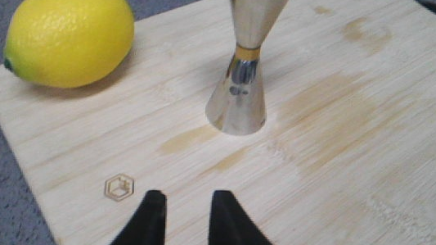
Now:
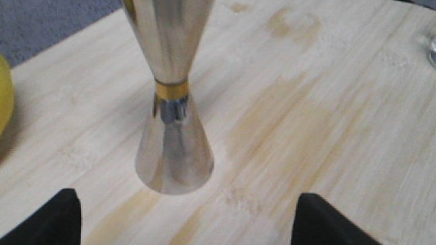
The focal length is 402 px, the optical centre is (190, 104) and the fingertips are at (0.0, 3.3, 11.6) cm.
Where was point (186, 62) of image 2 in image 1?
[262, 35]
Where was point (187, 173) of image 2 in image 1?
[243, 120]
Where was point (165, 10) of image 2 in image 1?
out of view
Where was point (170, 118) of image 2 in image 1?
[240, 75]
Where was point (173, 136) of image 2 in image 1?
[239, 90]
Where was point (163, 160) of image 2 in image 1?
[227, 106]
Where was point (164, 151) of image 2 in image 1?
[229, 100]
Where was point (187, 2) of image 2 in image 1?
out of view
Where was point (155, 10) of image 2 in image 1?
out of view
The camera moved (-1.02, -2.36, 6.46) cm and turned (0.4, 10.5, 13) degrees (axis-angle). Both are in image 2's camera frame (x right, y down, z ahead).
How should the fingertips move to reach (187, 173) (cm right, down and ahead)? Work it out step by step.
In image 1: (243, 120)
Lens distortion: small
With the camera's turn undone = (243, 120) rotated by (-0.4, -10.5, -13) degrees = (172, 119)
Disparity in y = 119 - 173 = -54 px
Pixels from centre = 119 - 104 = 15 px
Depth = (focal length × move down - pixels from centre × move ahead) / disparity = (402 × (-2.36) - 15 × 6.46) / (-54) = (-948.72 - 96.9) / (-54) = -1045.62 / (-54) = 19.4 cm
Right of the camera = (x - centre x) × depth / focal length = (187 - 190) × 19.4 / 402 = -0.1 cm
Down from the camera = (y - centre y) × depth / focal length = (173 - 104) × 19.4 / 402 = 3.3 cm
Offset = (right, down, depth) - fingertips = (-0.1, 3.3, 19.4) - (0.0, 3.3, 11.6) = (-0.1, 0.0, 7.8) cm
If I closed now, would that point be between the fingertips? no
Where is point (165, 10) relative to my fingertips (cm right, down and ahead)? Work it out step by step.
In image 1: out of view, so can't triangulate
Estimated depth ≈ 12.9 cm
Right of the camera = (x - centre x) × depth / focal length = (165 - 190) × 12.9 / 402 = -0.8 cm
Down from the camera = (y - centre y) × depth / focal length = (10 - 104) × 12.9 / 402 = -3.0 cm
Offset = (right, down, depth) - fingertips = (-0.8, -3.0, 12.9) - (0.0, 3.3, 11.6) = (-0.8, -6.3, 1.3) cm
If I closed now, would that point be between the fingertips? no
